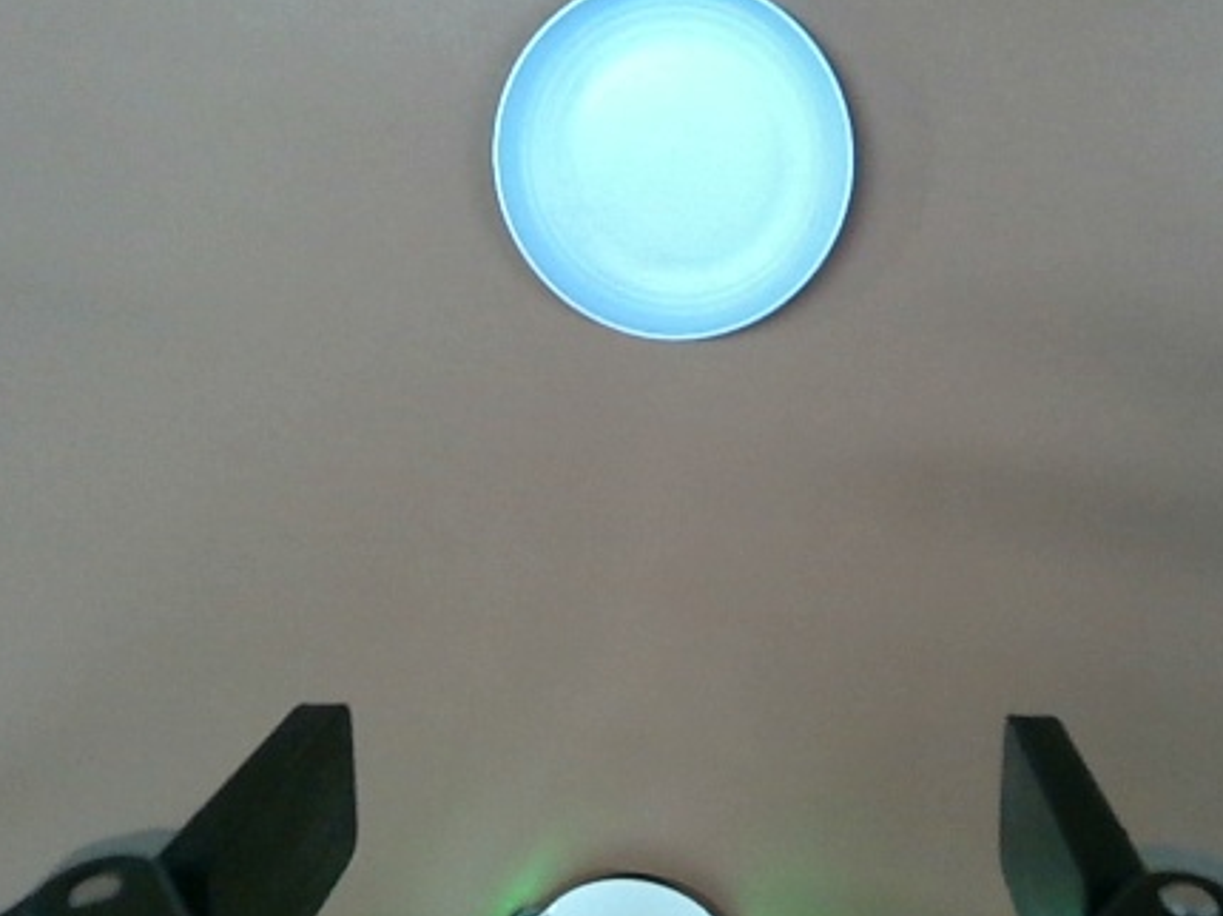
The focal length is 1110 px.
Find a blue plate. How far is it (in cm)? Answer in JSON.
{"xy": [672, 137], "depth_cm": 61.9}
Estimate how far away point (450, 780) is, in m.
0.739
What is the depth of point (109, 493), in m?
0.711
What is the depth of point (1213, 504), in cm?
65.1
